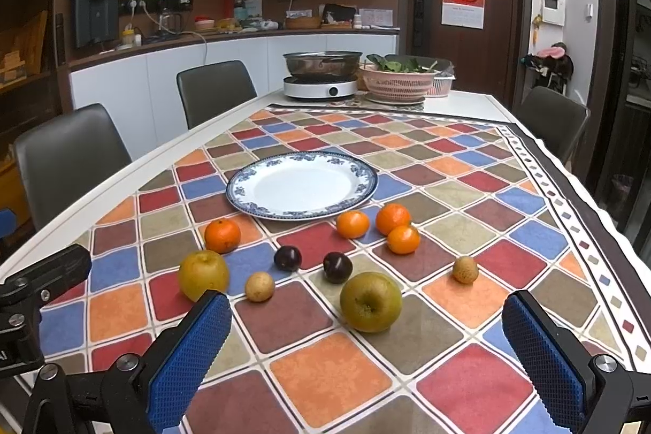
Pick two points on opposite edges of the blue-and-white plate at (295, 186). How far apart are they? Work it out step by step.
Actual size ≈ 21.2 cm
Edge pixels: (226, 191), (376, 181)
Apparent size = √((376 - 226)² + (191 - 181)²) = 150 px
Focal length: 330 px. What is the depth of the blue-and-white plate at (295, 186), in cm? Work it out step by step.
Distance = focal length · actual size / apparent size = 330 · 21.2 / 150 = 46.6 cm
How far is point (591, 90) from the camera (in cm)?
157.8
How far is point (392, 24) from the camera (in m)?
2.099
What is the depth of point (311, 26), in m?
2.038
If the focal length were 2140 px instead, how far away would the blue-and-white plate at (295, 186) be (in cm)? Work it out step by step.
Distance = focal length · actual size / apparent size = 2140 · 21.2 / 150 = 302.5 cm
